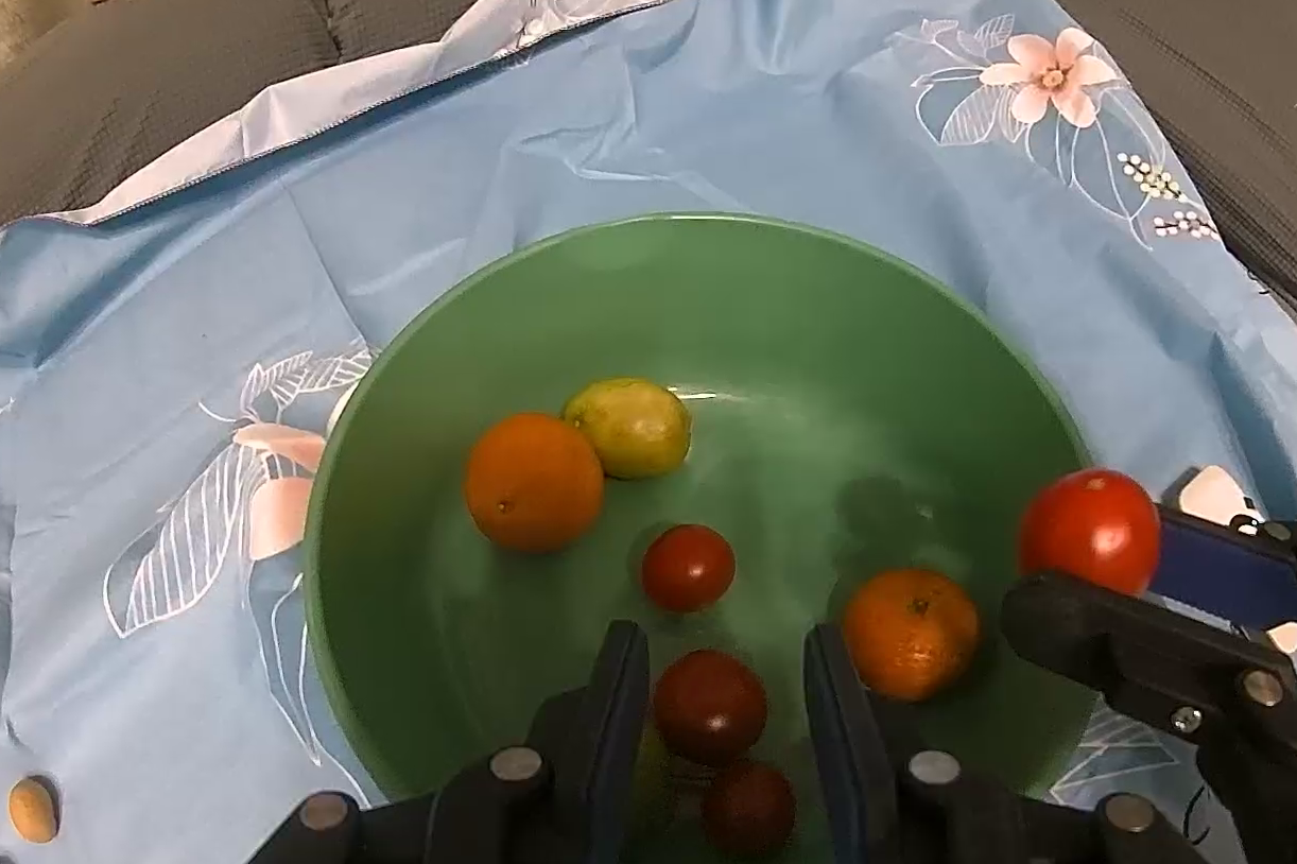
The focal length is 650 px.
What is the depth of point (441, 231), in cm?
29.5
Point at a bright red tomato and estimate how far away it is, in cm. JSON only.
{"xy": [1088, 529], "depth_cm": 9.9}
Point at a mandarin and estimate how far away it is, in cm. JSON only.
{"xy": [910, 632], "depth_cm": 17.6}
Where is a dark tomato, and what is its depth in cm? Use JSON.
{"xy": [709, 704], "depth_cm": 17.0}
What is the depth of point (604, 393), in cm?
21.6
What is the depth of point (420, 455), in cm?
17.7
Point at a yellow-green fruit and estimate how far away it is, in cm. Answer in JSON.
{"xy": [632, 425], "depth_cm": 21.4}
